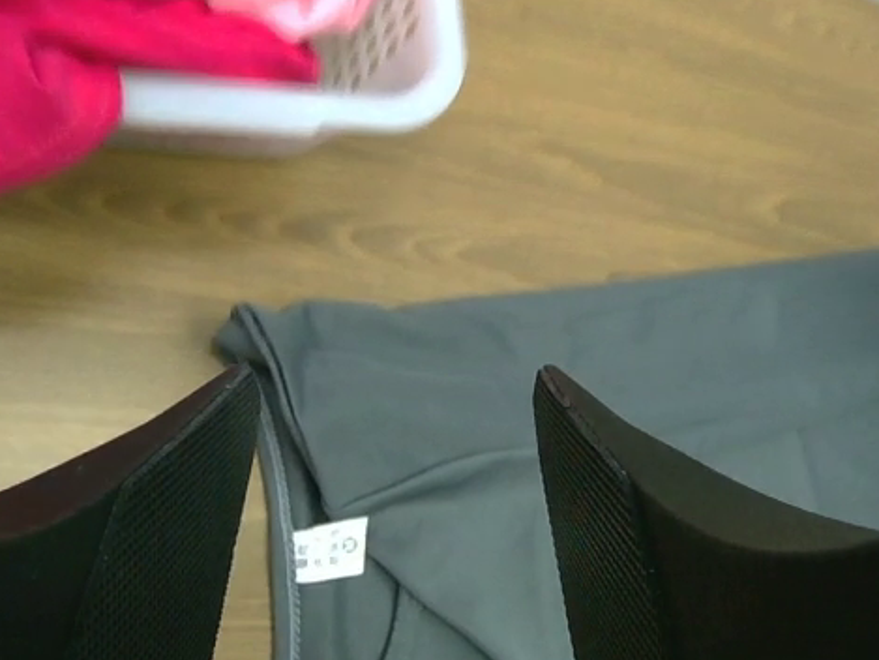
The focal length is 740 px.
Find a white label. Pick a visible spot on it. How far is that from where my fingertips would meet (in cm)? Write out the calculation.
Where the fingertips would meet: at (391, 381), depth ≈ 14.9 cm
White label: at (328, 552), depth ≈ 30.6 cm
Ahead = object depth - fingertip depth = 30.6 - 14.9 = 15.7 cm
Right of the fingertips ≈ -3.3 cm
Down from the fingertips ≈ 9.2 cm
Total distance = √(ahead² + right² + down²) = √(15.7² + (-3.3)² + 9.2²) = 18.5 cm
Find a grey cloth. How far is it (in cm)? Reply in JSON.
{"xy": [844, 383], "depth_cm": 46.3}
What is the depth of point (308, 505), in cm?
31.0
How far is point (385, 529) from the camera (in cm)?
31.9
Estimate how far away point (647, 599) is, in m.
0.072
